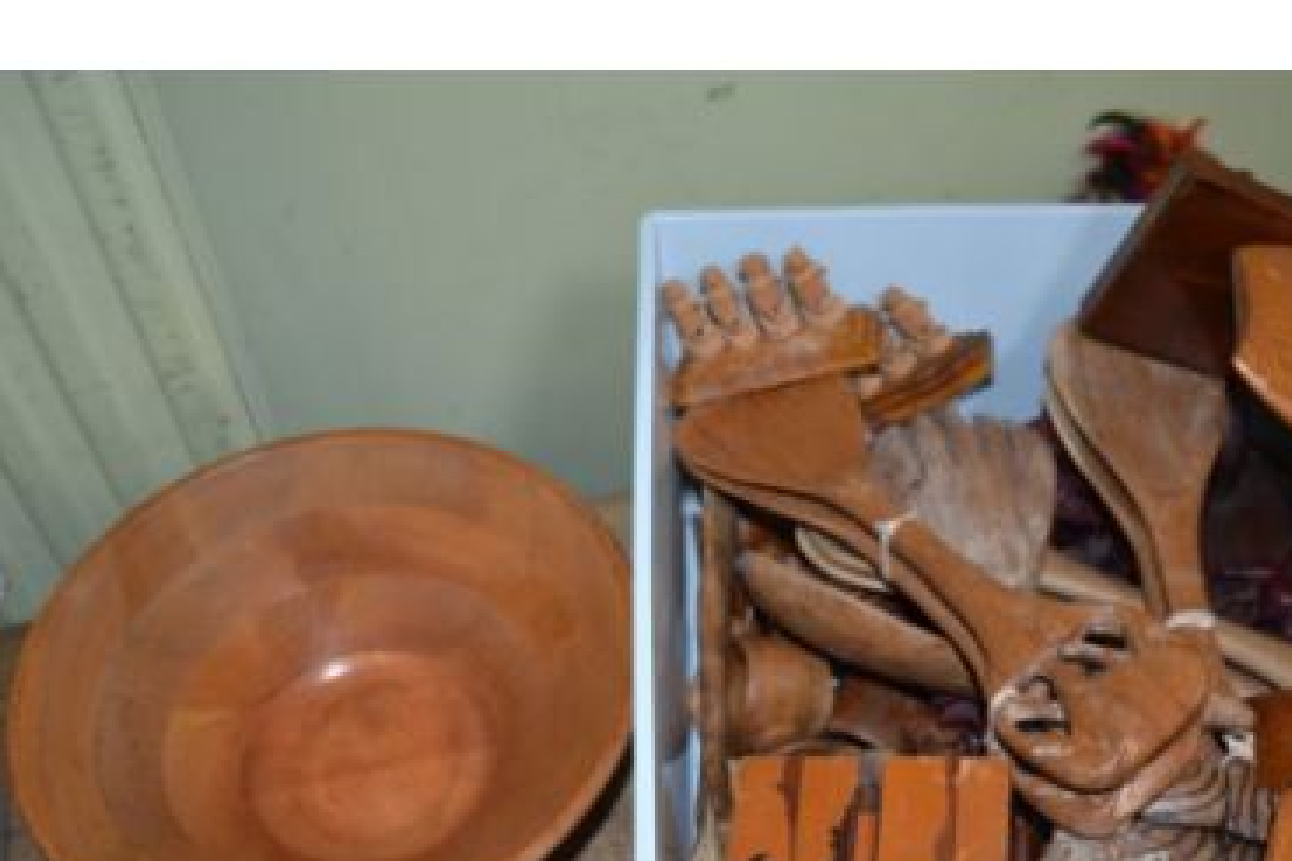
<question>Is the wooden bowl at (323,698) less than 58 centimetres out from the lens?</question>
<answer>no</answer>
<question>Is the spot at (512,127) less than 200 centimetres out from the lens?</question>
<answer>yes</answer>
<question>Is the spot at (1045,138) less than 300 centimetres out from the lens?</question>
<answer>yes</answer>
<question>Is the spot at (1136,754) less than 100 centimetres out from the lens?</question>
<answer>yes</answer>
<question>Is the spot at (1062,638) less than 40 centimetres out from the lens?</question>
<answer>no</answer>
